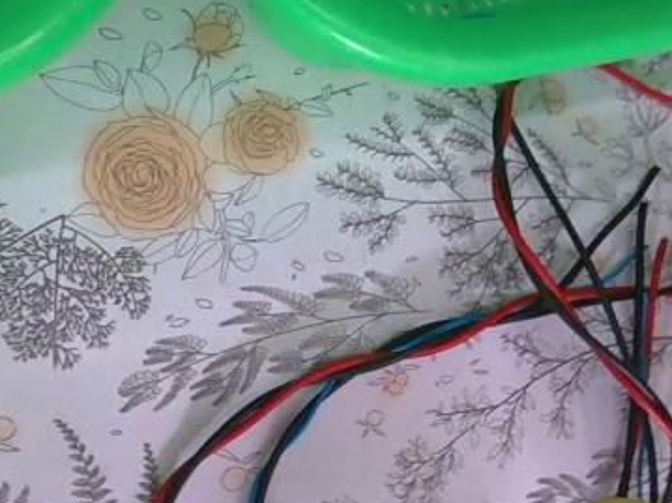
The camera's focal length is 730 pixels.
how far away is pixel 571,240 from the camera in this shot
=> around 11.1 inches
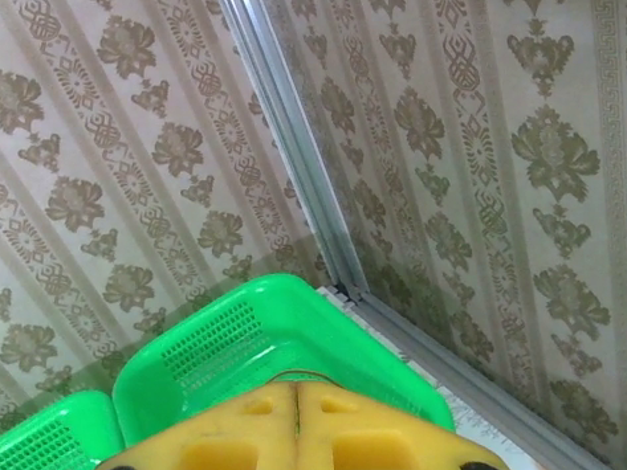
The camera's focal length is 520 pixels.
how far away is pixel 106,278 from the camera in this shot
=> around 25.9 inches
